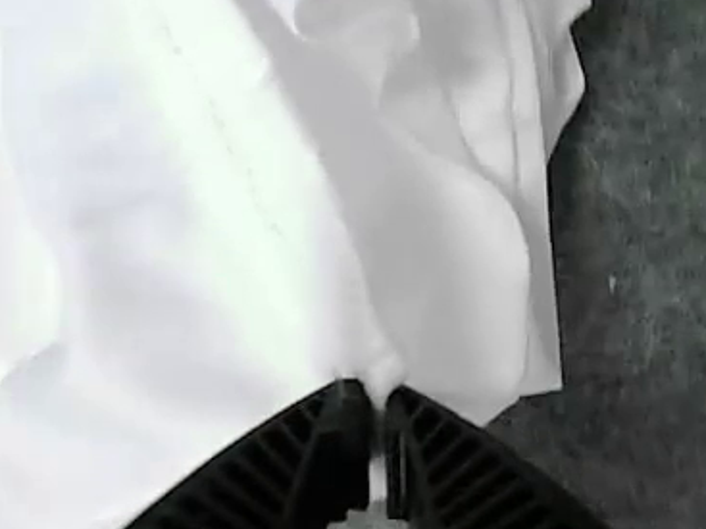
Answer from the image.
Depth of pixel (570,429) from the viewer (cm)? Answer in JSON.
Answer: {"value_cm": 21.5}
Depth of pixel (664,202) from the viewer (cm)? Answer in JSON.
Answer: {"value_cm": 19.7}
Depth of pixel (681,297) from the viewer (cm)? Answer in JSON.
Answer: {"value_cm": 20.4}
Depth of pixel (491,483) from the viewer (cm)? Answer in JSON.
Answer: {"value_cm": 10.4}
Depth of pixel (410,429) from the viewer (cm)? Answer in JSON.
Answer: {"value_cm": 11.7}
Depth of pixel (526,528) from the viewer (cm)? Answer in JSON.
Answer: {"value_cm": 9.6}
